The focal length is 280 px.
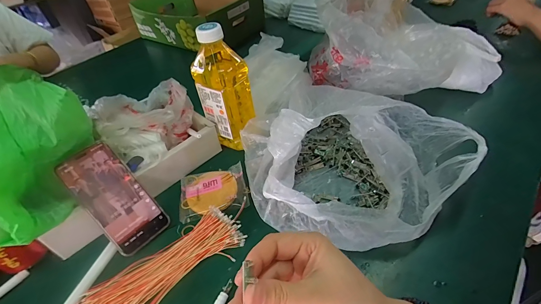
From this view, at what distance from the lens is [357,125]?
19.31 inches

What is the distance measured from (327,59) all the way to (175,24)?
1.739 ft

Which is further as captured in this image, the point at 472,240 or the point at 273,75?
the point at 273,75

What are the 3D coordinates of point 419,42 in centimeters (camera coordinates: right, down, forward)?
(30.8, -22.6, 58.3)

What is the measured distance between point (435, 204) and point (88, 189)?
0.48 meters

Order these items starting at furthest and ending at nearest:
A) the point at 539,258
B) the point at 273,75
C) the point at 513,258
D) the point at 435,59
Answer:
the point at 539,258
the point at 273,75
the point at 435,59
the point at 513,258

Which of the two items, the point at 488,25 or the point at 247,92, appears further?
the point at 488,25

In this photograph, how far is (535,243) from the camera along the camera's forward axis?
118.6 centimetres

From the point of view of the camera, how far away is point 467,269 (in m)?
0.35

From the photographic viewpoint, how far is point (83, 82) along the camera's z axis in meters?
1.07

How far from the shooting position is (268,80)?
62.5cm

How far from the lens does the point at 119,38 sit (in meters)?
1.31

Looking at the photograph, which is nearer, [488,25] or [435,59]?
[435,59]

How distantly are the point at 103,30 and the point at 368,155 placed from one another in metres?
2.65

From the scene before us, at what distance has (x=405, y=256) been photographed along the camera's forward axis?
0.37m

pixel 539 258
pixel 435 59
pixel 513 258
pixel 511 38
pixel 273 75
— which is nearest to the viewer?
pixel 513 258

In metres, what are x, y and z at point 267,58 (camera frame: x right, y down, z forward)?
(-0.006, -0.213, 0.647)

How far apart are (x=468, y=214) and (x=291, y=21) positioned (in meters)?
0.86

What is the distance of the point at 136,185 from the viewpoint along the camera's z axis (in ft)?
1.41

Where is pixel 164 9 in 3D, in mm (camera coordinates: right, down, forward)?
(-416, -560, 1108)

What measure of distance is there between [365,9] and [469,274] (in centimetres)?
55.1

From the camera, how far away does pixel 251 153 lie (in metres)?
0.52

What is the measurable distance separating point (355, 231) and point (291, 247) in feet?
0.63
